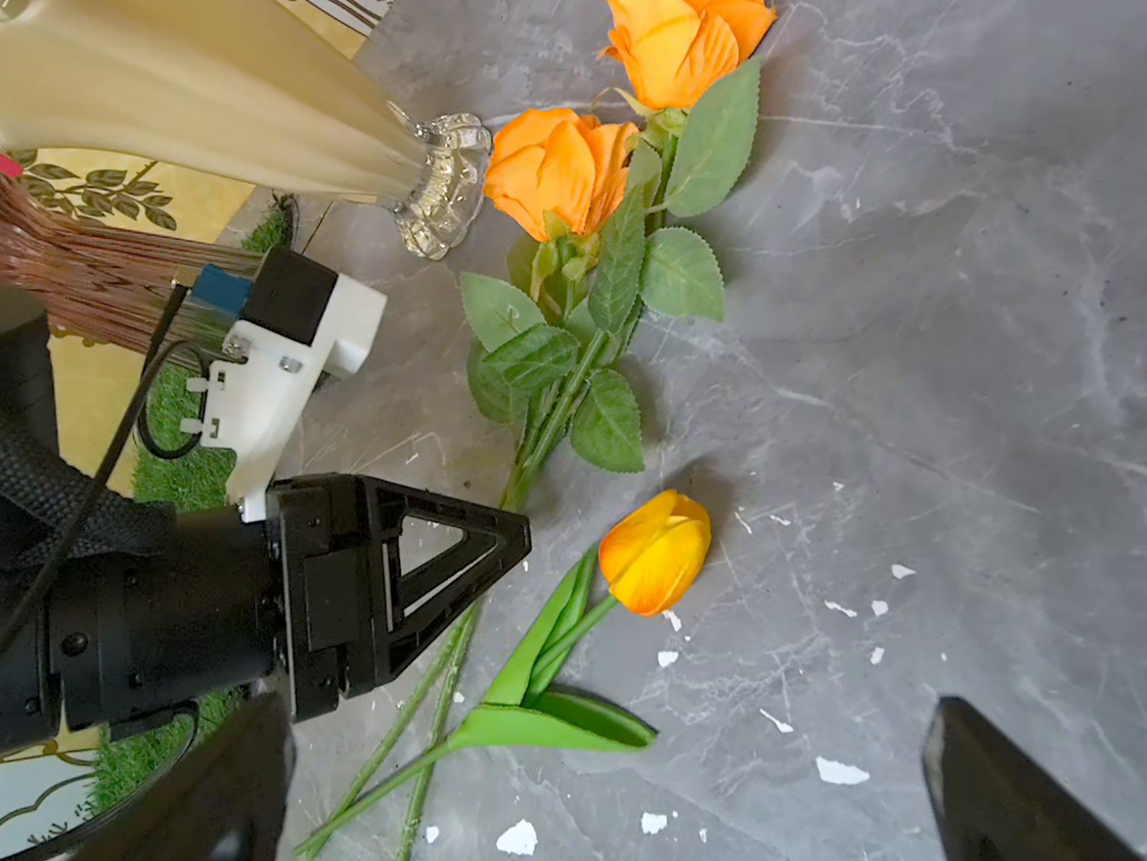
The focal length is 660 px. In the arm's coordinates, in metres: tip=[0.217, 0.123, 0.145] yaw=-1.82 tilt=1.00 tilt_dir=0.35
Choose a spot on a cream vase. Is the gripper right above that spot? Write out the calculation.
Cream vase: at (164, 36)
Where the gripper would land: (919, 654)
Gap right in the image ≈ -0.221 m
Gap up in the image ≈ 0.222 m
Image right, in the arm's axes = (cos(yaw), sin(yaw)) = (cos(-1.82), sin(-1.82)) = (-0.247, -0.969)
Image up, in the arm's axes = (-sin(yaw), cos(yaw)) = (0.969, -0.247)
Move = gap right × image right + gap up × image up = -0.221 × (-0.247, -0.969) + 0.222 × (0.969, -0.247) = (0.270, 0.159) m
Target = tip + move = (0.217, 0.123) + (0.270, 0.159) = (0.487, 0.282) m
Distance to move = √(0.270² + 0.159²) = 0.313 m
Lined up (within 0.02 m)? 0.313 ≥ 0.02, so no
